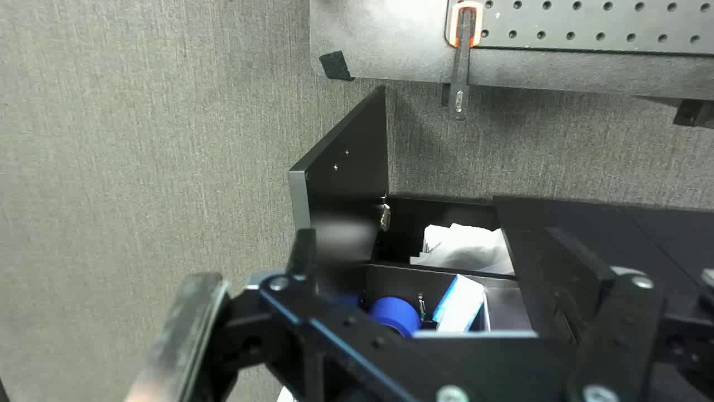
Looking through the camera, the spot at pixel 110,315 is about 1.89 meters away.
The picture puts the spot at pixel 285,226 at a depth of 1.52 meters.
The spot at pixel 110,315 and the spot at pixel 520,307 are 1.85 meters apart.
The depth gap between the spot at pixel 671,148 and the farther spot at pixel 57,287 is 0.74 meters.
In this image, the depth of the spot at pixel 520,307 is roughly 0.79 meters.
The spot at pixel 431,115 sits 1.25 meters from the camera.
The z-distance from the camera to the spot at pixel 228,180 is 1.49 meters.
